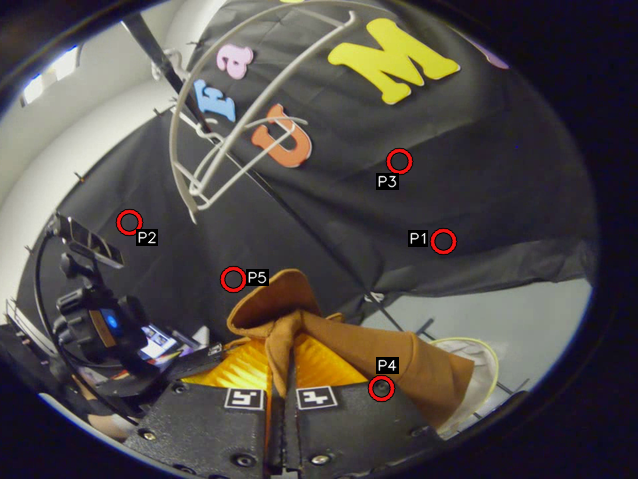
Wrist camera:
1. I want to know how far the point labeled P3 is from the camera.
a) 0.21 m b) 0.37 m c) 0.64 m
c)
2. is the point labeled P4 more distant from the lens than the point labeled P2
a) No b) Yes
a)
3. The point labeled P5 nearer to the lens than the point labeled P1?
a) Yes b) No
b)
